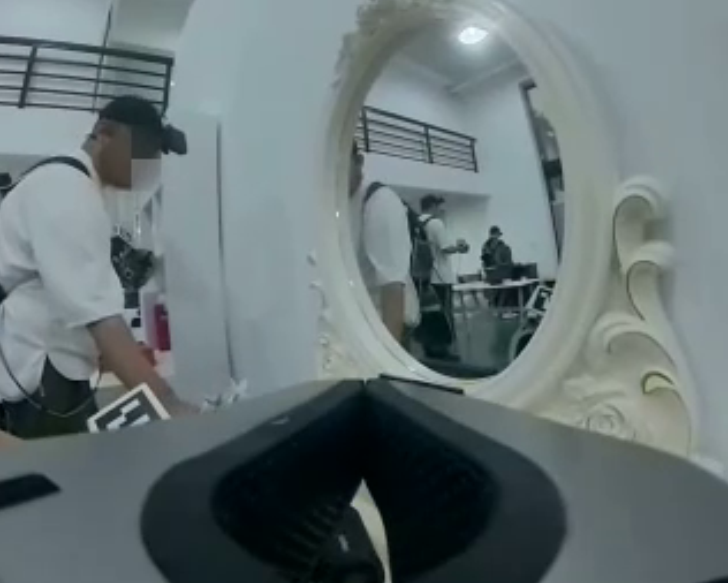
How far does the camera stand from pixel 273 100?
982 mm

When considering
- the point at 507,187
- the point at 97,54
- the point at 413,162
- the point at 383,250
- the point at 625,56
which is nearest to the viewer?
the point at 625,56

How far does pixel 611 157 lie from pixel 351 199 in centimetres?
49.3

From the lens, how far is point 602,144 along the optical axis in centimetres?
29.5

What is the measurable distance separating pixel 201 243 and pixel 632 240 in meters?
1.564

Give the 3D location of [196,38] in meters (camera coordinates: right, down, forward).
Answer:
(-1.319, -1.863, 2.041)

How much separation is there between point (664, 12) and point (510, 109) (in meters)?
0.227

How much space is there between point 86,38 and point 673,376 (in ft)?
17.872

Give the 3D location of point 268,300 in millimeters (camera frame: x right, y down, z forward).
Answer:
(-313, 36, 1138)

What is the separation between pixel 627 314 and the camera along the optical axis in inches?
11.98

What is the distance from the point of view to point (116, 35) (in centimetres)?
305.6

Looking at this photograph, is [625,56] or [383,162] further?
[383,162]

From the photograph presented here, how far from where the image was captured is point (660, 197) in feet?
0.890

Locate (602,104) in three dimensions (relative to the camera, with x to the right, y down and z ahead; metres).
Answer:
(0.273, -0.197, 0.305)

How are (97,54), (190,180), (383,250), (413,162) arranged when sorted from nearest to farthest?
(413,162) < (383,250) < (190,180) < (97,54)

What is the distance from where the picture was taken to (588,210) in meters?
0.311

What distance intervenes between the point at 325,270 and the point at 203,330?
1.052m

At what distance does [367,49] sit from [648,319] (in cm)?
59.7

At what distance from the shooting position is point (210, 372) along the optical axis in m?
1.543

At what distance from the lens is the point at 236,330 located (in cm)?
145.6

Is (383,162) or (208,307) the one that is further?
(208,307)

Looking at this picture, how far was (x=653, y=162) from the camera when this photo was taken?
282 millimetres

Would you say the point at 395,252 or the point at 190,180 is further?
the point at 190,180
